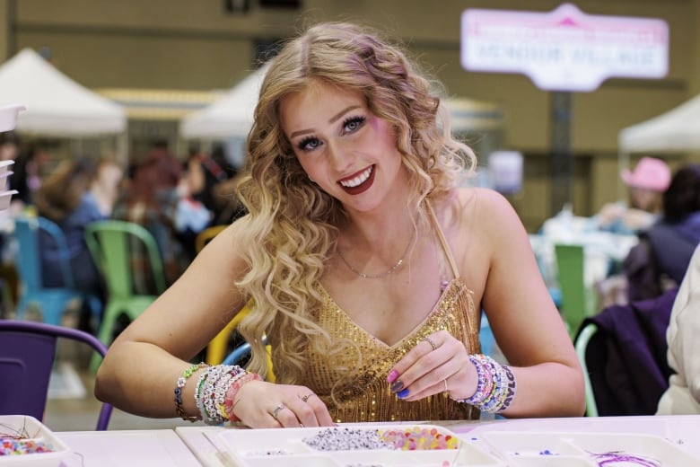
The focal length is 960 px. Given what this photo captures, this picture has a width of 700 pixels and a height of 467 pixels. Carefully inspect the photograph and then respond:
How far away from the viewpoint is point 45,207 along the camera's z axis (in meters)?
7.09

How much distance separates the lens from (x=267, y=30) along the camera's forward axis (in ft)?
43.3

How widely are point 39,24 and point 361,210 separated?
40.7ft

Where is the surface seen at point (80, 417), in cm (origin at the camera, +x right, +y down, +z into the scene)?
(-133, 90, 470)

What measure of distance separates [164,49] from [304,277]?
483 inches

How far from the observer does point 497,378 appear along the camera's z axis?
1.61 metres

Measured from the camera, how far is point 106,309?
6.68 metres

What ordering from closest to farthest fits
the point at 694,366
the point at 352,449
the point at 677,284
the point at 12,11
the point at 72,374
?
the point at 352,449 < the point at 694,366 < the point at 677,284 < the point at 72,374 < the point at 12,11

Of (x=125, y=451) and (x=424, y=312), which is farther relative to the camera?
(x=424, y=312)

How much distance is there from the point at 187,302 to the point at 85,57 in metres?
12.3

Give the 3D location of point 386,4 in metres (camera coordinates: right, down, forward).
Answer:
(0.54, -3.40, 14.16)

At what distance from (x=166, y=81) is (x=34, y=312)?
6.41 metres

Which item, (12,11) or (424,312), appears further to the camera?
(12,11)

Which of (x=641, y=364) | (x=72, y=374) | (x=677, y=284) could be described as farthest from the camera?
(x=72, y=374)

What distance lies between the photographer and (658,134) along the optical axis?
9.43 m

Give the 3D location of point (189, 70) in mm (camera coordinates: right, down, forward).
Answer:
(-2298, -2337, 13719)

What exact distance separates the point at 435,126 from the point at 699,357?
2.27 ft

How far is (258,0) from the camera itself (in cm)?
1376

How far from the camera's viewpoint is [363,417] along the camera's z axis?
185 cm

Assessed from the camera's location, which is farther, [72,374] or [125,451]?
[72,374]

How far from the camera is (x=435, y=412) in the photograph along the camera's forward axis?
1.83 meters

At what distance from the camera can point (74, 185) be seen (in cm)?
706

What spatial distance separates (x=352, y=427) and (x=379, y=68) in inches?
30.0
